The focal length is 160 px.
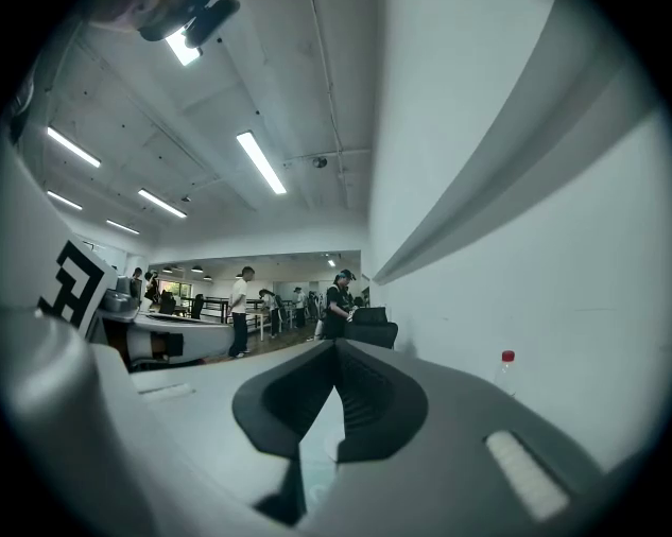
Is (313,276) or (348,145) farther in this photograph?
(313,276)

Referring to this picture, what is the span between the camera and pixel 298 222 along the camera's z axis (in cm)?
357.8

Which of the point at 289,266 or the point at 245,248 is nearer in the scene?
the point at 245,248

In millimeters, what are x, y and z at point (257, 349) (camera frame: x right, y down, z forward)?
(-1684, 1749, 3056)

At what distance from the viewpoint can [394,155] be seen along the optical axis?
3.302 ft

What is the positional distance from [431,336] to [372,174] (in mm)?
2181

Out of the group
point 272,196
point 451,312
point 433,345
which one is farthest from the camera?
point 272,196

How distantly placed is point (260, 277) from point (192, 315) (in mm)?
2541

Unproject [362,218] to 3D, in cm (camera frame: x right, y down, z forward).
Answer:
(58.4, -111.1, 341.7)

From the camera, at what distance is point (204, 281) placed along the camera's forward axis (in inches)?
198.80

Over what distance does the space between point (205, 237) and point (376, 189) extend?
476.9 cm

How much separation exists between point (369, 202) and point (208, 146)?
9.462ft

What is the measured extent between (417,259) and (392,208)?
0.470 metres

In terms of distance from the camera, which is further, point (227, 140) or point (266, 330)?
point (266, 330)

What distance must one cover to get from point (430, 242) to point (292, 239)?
3.084 meters

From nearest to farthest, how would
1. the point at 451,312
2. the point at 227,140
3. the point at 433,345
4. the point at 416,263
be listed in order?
1. the point at 451,312
2. the point at 433,345
3. the point at 416,263
4. the point at 227,140

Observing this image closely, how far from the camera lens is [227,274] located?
4.972 m

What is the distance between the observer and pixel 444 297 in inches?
31.76

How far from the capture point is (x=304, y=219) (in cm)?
357.3

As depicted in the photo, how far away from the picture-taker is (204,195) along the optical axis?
119.53 inches

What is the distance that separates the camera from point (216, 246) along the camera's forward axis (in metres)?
3.812

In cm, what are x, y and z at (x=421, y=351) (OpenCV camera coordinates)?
(66.1, 64.6, 107.5)

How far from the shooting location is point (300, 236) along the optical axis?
352.1 centimetres
